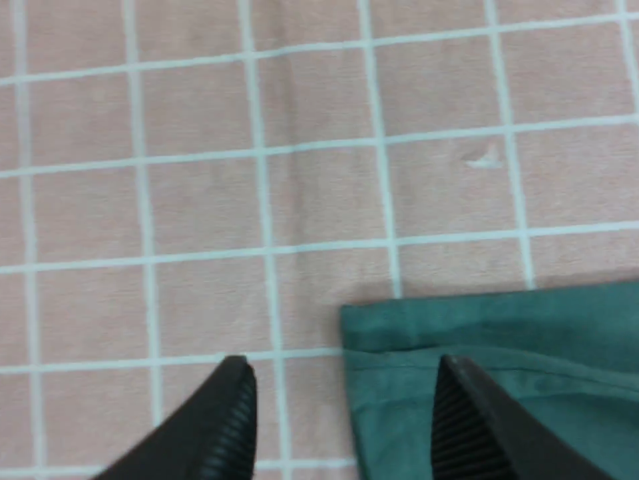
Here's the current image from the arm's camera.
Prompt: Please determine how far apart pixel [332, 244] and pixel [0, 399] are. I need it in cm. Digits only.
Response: 13.8

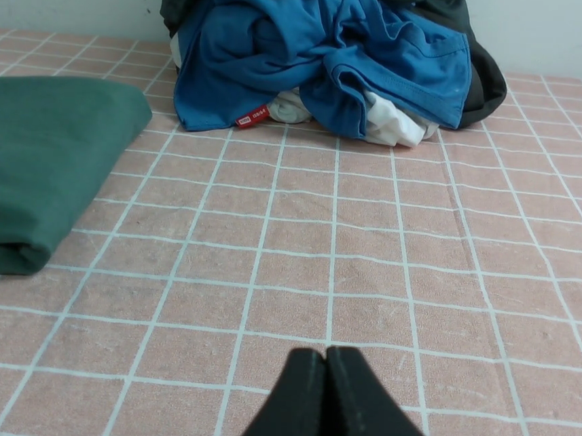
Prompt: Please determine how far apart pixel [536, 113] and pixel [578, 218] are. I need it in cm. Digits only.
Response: 21.2

